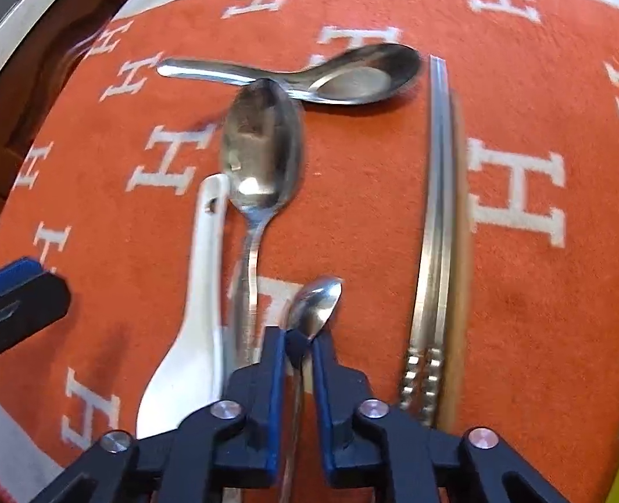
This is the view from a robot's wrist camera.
Operator: Can you estimate how far the spot at (126, 215) is from the spot at (37, 485)?
A: 15.2 inches
B: 10.6 inches
C: 7.5 inches
Robot: C: 7.5 inches
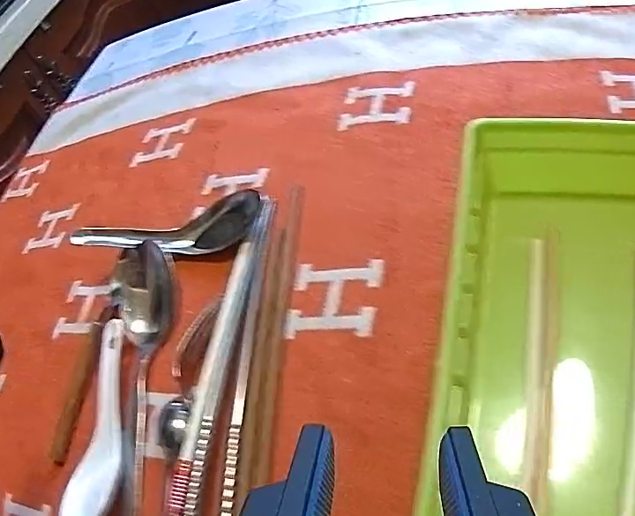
Operator: Can you estimate how far the spot at (608, 65) is from the spot at (633, 149)?
A: 2.8 inches
B: 1.6 inches
C: 4.9 inches
Robot: C: 4.9 inches
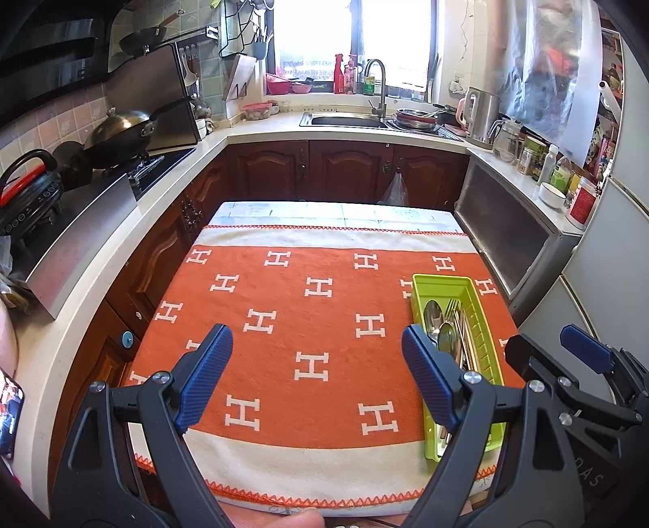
Operator: Can you estimate how far the spot at (402, 172) is from the spot at (446, 335)?
A: 35.8 inches
B: 24.4 inches
Robot: A: 35.8 inches
